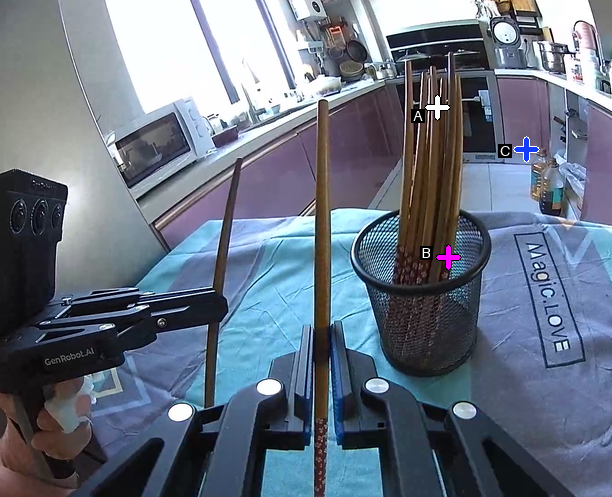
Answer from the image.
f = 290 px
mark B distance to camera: 6.6 inches.
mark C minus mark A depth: 57.9 inches.
